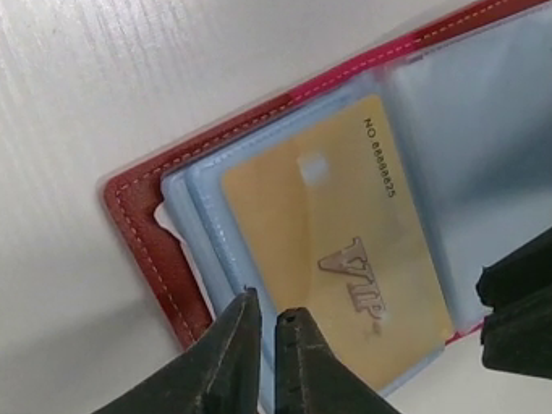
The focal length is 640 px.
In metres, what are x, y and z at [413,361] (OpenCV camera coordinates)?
(0.044, 0.049, 0.199)

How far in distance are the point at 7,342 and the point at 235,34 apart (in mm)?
98

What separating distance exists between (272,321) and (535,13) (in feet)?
0.429

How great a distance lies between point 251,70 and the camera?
0.577 ft

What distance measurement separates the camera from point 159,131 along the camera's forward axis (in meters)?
0.167

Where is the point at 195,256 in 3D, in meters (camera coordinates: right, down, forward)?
(-0.021, 0.013, 0.166)

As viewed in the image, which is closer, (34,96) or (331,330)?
(34,96)

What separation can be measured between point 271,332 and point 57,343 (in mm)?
56

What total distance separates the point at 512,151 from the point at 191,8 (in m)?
0.111

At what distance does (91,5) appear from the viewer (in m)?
0.155

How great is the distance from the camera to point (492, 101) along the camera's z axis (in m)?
0.202

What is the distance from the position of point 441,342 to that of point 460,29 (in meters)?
0.101

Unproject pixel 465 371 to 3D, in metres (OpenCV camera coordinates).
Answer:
(0.070, 0.060, 0.228)

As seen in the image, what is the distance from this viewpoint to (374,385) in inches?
7.58

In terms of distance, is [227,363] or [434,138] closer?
[227,363]

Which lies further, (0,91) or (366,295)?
(366,295)

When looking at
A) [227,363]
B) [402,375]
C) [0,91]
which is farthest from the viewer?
[402,375]

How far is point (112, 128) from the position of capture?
162 millimetres

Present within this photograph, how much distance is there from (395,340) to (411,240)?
3.2cm

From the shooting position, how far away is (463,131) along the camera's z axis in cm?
20.1

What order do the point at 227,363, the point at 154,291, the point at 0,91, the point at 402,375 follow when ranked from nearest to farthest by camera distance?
the point at 227,363 → the point at 0,91 → the point at 154,291 → the point at 402,375

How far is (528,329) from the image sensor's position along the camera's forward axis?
13.4cm

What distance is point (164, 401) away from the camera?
8.6cm
